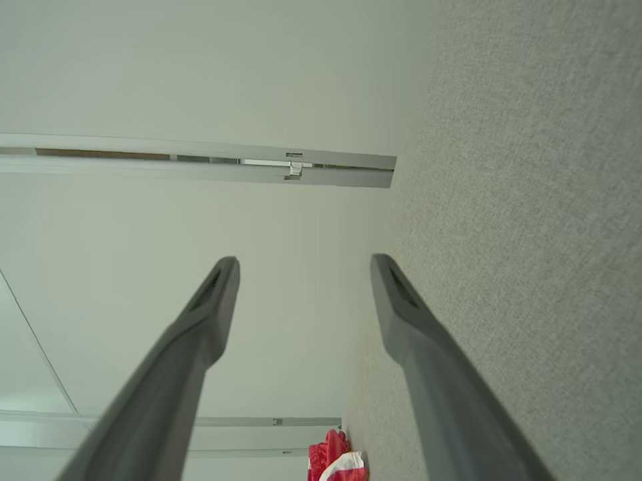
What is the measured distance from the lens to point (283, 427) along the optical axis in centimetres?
128.9

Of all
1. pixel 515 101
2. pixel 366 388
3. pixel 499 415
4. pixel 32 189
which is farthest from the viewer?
pixel 32 189

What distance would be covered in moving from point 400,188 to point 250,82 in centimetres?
41.3

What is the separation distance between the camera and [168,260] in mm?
841

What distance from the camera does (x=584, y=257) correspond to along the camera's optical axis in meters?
0.163

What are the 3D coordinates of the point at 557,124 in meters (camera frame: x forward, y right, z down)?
(0.179, 0.124, -0.061)

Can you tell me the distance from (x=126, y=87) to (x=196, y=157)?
0.189 metres

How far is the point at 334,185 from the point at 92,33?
558mm

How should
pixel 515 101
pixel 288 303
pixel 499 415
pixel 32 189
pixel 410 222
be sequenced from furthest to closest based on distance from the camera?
pixel 288 303 → pixel 32 189 → pixel 410 222 → pixel 515 101 → pixel 499 415

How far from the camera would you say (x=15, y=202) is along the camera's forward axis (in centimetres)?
70.9

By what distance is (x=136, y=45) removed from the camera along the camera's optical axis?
0.578 metres

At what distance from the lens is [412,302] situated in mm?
93

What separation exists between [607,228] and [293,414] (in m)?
1.337

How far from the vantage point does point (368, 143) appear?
728 mm

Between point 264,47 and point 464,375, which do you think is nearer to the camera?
point 464,375

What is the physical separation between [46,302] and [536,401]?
113.5cm

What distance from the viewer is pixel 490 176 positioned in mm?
230

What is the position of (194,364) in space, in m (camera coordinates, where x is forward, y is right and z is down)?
(0.075, -0.029, 0.029)

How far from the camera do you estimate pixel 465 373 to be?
71 millimetres

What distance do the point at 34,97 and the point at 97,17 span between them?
213 millimetres

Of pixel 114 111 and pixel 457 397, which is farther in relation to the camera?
pixel 114 111

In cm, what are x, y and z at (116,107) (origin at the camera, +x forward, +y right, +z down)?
(62.9, -41.2, -27.0)

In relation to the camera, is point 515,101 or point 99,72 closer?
point 515,101
